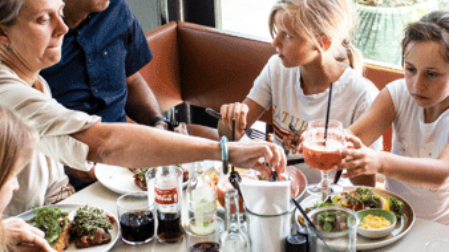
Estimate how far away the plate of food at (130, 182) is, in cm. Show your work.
Edges: (94, 173), (189, 174)
Actual span ≈ 26.5 cm
Span in pixels = sqrt((189 - 94)^2 + (174 - 173)^2) = 95 px
Focal length ≈ 860 px
Depth = focal length * actual span / span in pixels = 860 * 26.5 / 95 = 239.9 cm
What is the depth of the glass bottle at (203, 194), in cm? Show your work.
Edges: (202, 163), (199, 236)
Actual span ≈ 17.7 cm
Span in pixels = sqrt((202 - 199)^2 + (236 - 163)^2) = 73 px
Depth = focal length * actual span / span in pixels = 860 * 17.7 / 73 = 208.5 cm
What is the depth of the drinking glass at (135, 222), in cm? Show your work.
Edges: (135, 193), (135, 245)
Actual span ≈ 12.6 cm
Span in pixels = 245 - 193 = 52 px
Depth = focal length * actual span / span in pixels = 860 * 12.6 / 52 = 208.4 cm
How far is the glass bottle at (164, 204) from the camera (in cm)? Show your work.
Edges: (165, 166), (166, 243)
Actual span ≈ 18.9 cm
Span in pixels = sqrt((166 - 165)^2 + (243 - 166)^2) = 77 px
Depth = focal length * actual span / span in pixels = 860 * 18.9 / 77 = 211.1 cm
